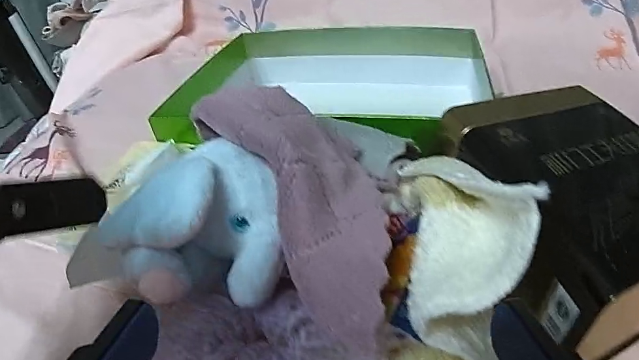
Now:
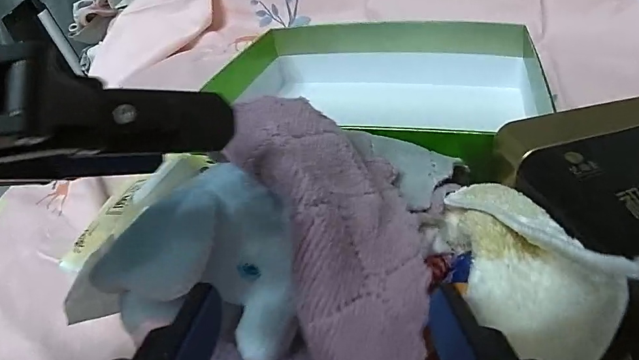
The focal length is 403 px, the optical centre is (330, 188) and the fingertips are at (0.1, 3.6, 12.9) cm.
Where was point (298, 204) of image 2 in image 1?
[282, 162]
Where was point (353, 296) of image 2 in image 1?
[327, 233]
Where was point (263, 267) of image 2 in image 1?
[252, 219]
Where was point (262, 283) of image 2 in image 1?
[251, 232]
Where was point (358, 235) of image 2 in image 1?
[329, 190]
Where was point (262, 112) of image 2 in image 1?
[249, 96]
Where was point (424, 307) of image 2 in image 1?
[385, 242]
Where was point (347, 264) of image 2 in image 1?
[322, 209]
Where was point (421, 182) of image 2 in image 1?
[378, 158]
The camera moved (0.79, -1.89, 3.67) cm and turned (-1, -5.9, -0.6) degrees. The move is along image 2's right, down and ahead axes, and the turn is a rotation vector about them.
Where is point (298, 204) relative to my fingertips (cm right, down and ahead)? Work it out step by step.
Match in image 1: (282, 162)
Lens distortion: small
Without the rotation = (282, 162) rotated by (1, 5.9, 0.6) degrees = (324, 155)
Shift in y = 155 - 204 = -49 px
Pixels from centre = 155 - 188 = -33 px
Depth = (focal length * move down - pixels from centre * move ahead) / shift = (403 * (-1.89) - (-33) * 3.67) / (-49) = (-761.67 - (-121.11)) / (-49) = -640.56 / (-49) = 13.1 cm
Right of the camera = (x - centre x) * depth / focal length = (298 - 330) * 13.1 / 403 = -1.0 cm
Down from the camera = (y - centre y) * depth / focal length = (204 - 188) * 13.1 / 403 = 0.5 cm
Offset = (right, down, depth) - fingertips = (-1.0, 0.5, 13.1) - (0.1, 3.6, 12.9) = (-1.1, -3.1, 0.2) cm
Is that point where the fingertips would close? no
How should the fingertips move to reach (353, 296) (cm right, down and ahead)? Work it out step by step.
Match in image 1: (327, 233)
Lens distortion: small
Without the rotation = (327, 233) rotated by (1, 5.9, 0.6) degrees = (368, 226)
Shift in y = 226 - 296 = -70 px
Pixels from centre = 226 - 188 = 38 px
Depth = (focal length * move down - pixels from centre * move ahead) / shift = (403 * (-1.89) - 38 * 3.67) / (-70) = (-761.67 - 139.46) / (-70) = -901.13 / (-70) = 12.9 cm
Right of the camera = (x - centre x) * depth / focal length = (353 - 330) * 12.9 / 403 = 0.7 cm
Down from the camera = (y - centre y) * depth / focal length = (296 - 188) * 12.9 / 403 = 3.5 cm
Offset = (right, down, depth) - fingertips = (0.7, 3.5, 12.9) - (0.1, 3.6, 12.9) = (0.6, -0.1, 0.0) cm
Is that point where the fingertips would close? yes
